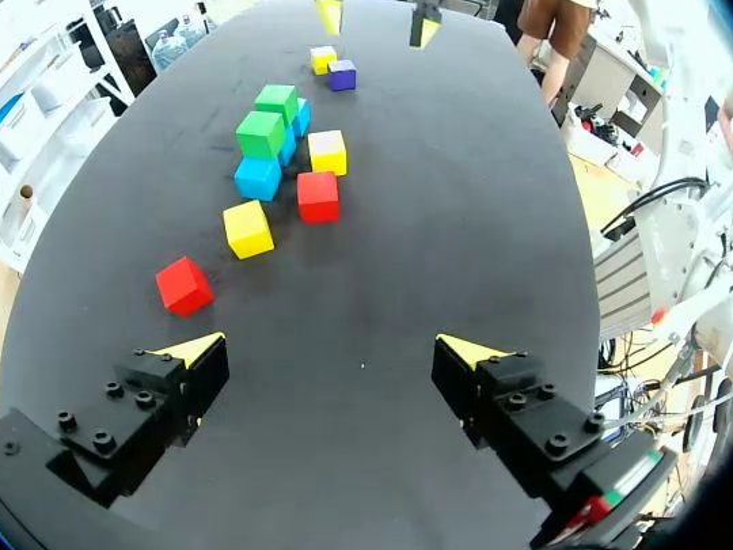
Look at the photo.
[request] Which way, closer to the camera or farther from it, must the purple cube at pixel (341, 71) be carried to arrive at the yellow cube at pixel (249, 234)?
[A] farther
[B] closer
[reply] B
[request] Toward the yellow cube at pixel (249, 234), does the green cube at pixel (259, 133) need to move up or down in the image?
[A] up
[B] down
[reply] B
[request] To get to the purple cube at pixel (341, 71), what vertical direction in the photo does the red cube at pixel (185, 289) need to move in?
[A] down
[B] up
[reply] B
[request] Which way along the image's horizontal axis does the red cube at pixel (185, 289) need to go to meet the purple cube at pixel (341, 71)? Choose left or right.
[A] right
[B] left
[reply] A
[request] Would the yellow cube at pixel (249, 234) turn out too wide for fingers spreading to 6 cm?
[A] Yes
[B] No
[reply] B
[request] To get to the purple cube at pixel (341, 71), which way along the depth axis does the red cube at pixel (185, 289) move, closer to the camera or farther from it?
[A] farther
[B] closer
[reply] A
